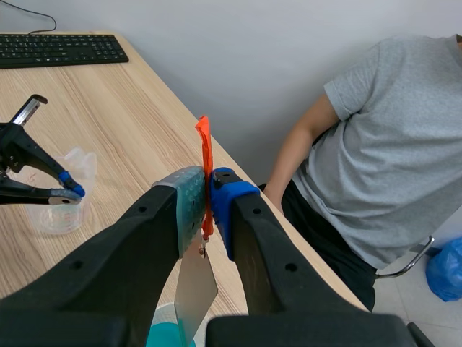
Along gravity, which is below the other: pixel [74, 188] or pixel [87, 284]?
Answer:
pixel [74, 188]
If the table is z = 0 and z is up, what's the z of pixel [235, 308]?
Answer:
0 mm
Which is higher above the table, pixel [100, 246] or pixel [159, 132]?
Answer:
pixel [100, 246]
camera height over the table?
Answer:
437 mm
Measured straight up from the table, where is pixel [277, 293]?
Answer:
381 mm
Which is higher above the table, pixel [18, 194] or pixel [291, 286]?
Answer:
pixel [291, 286]
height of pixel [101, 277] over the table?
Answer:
368 mm
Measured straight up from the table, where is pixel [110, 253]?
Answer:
368 mm
